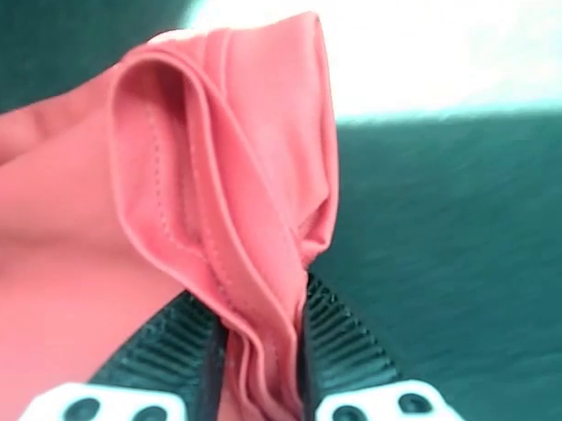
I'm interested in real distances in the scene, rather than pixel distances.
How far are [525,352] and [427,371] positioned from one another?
4.1cm

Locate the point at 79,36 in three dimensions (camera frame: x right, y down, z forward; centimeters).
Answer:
(-7.3, -6.3, 15.0)

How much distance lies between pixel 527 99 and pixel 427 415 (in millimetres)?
135

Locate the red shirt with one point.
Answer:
(215, 176)

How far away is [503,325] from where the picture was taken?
16.7cm

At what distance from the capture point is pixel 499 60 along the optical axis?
159 mm

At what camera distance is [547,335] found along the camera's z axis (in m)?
0.169

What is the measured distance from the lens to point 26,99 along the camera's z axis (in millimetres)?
151

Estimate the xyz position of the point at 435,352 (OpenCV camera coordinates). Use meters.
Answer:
(0.061, 0.056, 0.166)

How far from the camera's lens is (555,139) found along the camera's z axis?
16.2 cm

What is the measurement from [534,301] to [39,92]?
205mm

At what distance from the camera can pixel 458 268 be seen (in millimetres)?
164

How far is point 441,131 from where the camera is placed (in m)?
0.160

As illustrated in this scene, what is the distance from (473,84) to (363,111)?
4.3 cm

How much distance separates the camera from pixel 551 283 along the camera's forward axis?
167mm
